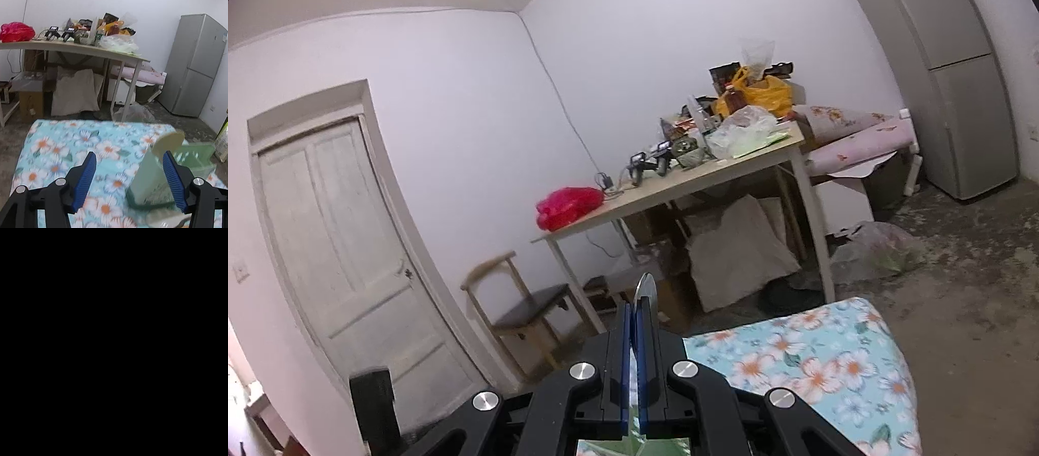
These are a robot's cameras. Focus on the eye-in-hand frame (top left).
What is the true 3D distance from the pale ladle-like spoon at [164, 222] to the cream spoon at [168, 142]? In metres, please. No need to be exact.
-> 0.2 m
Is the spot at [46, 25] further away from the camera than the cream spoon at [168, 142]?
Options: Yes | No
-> Yes
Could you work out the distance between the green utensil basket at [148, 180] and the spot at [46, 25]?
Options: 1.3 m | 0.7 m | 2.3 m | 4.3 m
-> 2.3 m
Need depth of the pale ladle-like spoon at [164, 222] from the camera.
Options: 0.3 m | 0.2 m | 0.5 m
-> 0.2 m
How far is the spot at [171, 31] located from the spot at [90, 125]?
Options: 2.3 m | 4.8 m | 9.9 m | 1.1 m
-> 2.3 m
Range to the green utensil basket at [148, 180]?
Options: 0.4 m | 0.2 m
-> 0.2 m
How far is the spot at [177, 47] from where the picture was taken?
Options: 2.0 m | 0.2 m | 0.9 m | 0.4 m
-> 2.0 m
